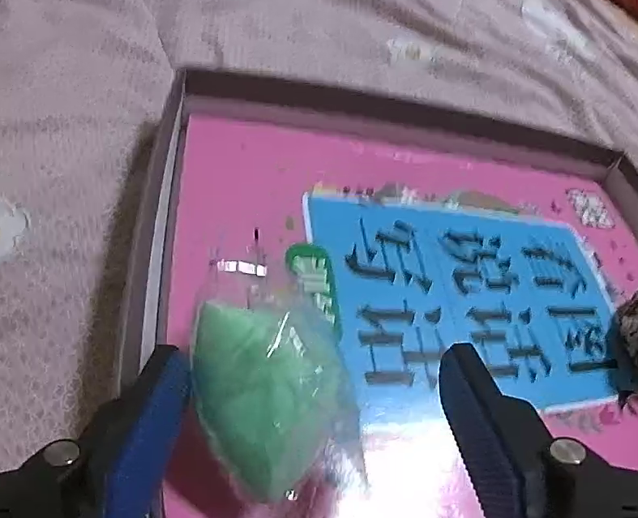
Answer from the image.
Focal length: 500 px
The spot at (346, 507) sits 5.8 inches from the camera.
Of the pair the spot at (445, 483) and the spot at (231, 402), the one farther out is the spot at (445, 483).
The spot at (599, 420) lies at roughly 7.6 inches from the camera.
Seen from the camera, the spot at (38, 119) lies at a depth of 8.1 inches.
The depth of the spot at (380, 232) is 9.1 inches.
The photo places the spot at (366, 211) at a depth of 9.3 inches.
